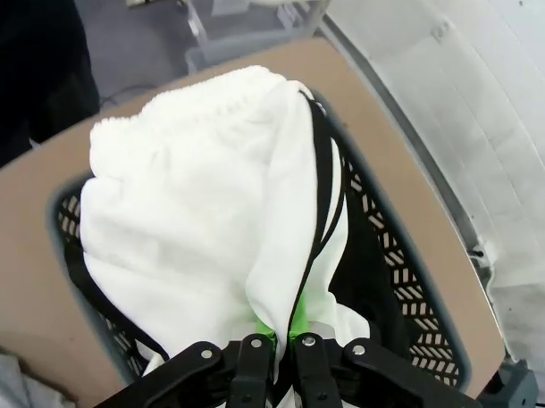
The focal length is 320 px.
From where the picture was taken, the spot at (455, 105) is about 50 in away.
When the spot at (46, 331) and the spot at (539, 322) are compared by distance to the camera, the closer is the spot at (46, 331).
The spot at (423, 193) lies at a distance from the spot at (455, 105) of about 45 in.
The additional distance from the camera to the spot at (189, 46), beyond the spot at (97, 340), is 45 in.
